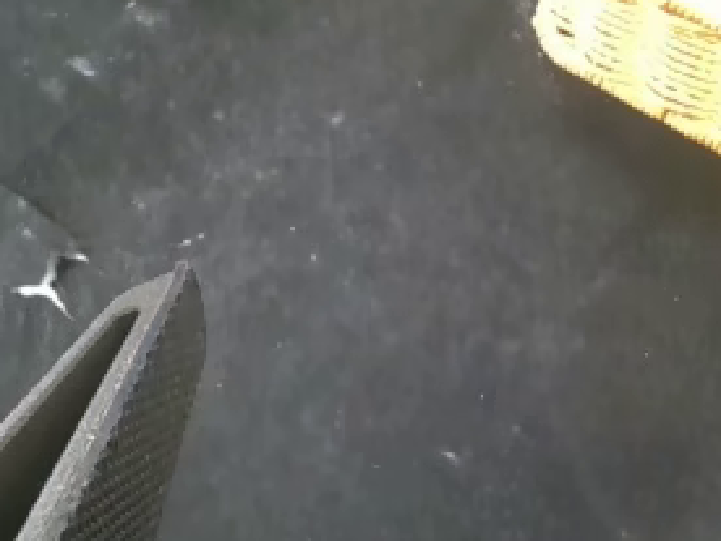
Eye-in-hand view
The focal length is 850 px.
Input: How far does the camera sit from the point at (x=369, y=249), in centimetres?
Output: 31.7 cm
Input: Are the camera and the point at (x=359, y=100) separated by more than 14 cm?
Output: yes
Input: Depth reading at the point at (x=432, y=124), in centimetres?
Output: 33.2 cm
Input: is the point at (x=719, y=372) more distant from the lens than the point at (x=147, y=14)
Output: no
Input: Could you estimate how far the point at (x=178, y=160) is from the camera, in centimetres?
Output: 35.6 cm
